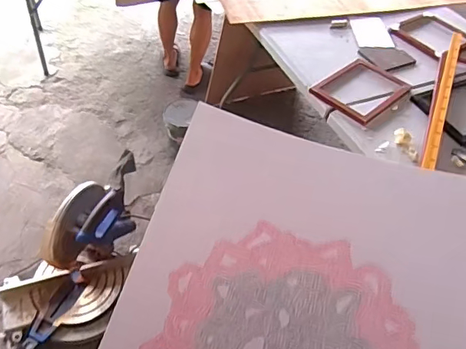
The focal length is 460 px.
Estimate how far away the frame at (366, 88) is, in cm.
124.6
